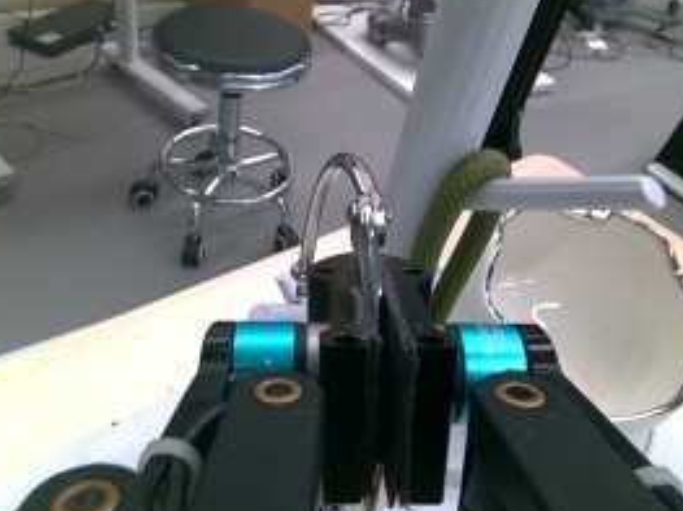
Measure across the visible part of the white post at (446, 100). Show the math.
True size ≈ 1.9 cm
Endpoints: (414, 88), (491, 118)
Size in the image = √((491 − 414)² + (118 − 88)²) = 83 px
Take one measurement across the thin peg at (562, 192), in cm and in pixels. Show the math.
True size ≈ 4.1 cm
Endpoints: (473, 194), (663, 191)
Size in the image = √((663 − 473)² + (194 − 191)²) = 190 px
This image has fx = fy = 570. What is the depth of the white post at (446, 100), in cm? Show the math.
Distance = focal length × true size / size in the image = 570 × 1.9 / 83 = 13.0 cm
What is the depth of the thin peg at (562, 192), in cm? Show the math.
Distance = focal length × true size / size in the image = 570 × 4.1 / 190 = 12.3 cm
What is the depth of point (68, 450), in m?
0.278
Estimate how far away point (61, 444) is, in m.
0.282
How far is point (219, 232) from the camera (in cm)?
137.3
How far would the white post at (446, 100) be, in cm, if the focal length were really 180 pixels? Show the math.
Distance = focal length × true size / size in the image = 180 × 1.9 / 83 = 4.1 cm
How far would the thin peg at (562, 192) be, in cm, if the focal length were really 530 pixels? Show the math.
Distance = focal length × true size / size in the image = 530 × 4.1 / 190 = 11.4 cm
